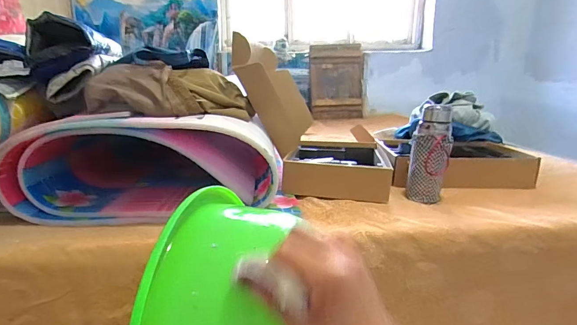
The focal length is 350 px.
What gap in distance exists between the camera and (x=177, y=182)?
909 mm

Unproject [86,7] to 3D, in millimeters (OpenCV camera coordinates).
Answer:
(-1195, -915, 2027)

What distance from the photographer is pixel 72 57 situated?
0.78 m

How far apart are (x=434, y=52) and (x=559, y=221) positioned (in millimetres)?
2133

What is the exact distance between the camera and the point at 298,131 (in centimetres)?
119.8

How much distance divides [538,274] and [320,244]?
2.361 ft

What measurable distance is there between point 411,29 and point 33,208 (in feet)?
8.63

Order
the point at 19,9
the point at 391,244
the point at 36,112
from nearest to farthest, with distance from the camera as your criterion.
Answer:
the point at 391,244, the point at 36,112, the point at 19,9

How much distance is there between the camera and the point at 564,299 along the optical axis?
787 mm

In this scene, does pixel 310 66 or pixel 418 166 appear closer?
pixel 418 166

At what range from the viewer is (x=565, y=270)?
773 mm

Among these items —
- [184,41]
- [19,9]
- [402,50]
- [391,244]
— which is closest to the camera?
[391,244]

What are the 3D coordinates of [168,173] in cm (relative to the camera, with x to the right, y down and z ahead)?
(-31.5, 2.9, 90.1)

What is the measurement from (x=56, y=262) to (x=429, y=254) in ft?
2.28

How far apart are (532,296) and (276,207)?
0.56 meters

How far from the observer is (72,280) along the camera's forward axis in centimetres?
61.3

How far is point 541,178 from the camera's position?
984 millimetres

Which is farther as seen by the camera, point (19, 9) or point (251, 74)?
point (19, 9)

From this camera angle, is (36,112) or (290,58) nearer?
(36,112)

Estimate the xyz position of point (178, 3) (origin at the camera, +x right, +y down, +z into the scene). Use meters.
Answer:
(-0.672, -0.960, 2.146)

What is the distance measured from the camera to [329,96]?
2.35 meters

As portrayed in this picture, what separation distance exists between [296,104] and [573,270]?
804 mm

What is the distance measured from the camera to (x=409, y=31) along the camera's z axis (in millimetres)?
2684
